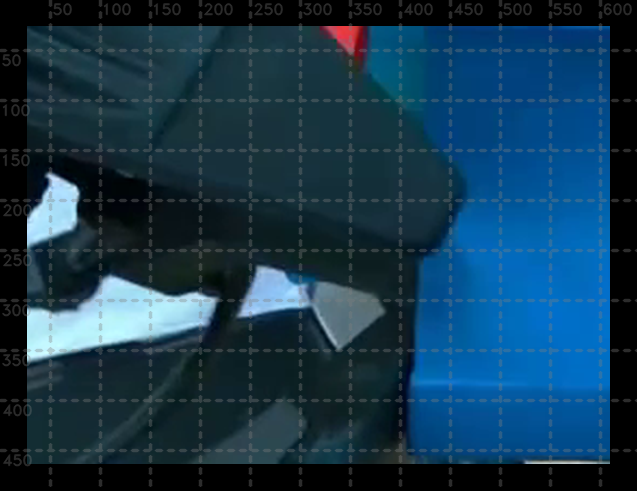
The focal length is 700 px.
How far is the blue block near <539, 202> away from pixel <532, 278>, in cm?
1.1 centimetres

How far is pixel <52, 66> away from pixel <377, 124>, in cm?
4.0 centimetres

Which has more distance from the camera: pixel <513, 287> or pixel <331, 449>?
pixel <513, 287>

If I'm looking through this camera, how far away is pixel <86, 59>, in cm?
9.2 centimetres

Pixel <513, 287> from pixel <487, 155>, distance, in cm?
1.9 centimetres

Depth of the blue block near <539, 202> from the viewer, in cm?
9.7 centimetres

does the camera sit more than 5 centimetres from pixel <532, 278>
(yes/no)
yes

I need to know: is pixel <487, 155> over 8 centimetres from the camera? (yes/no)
yes

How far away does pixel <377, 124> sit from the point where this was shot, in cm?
8.5 centimetres

